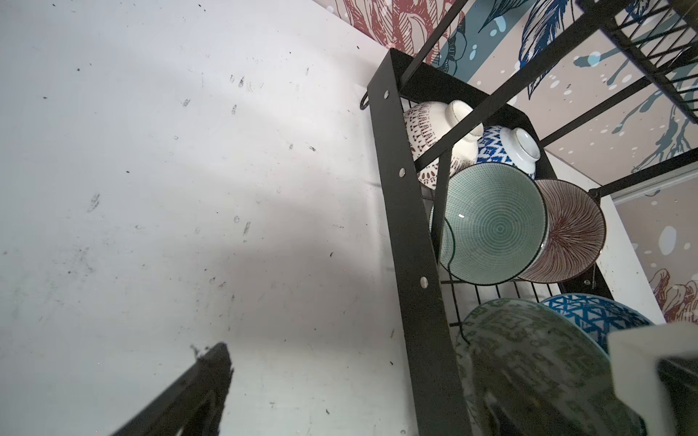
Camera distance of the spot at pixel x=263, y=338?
approx. 18.2 cm

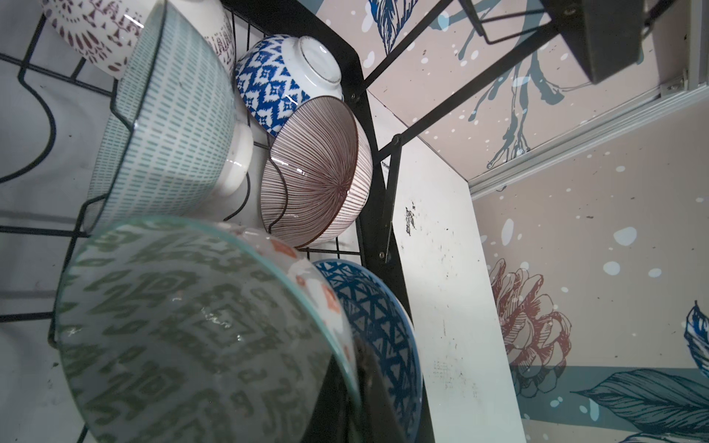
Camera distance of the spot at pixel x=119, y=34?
approx. 14.8 cm

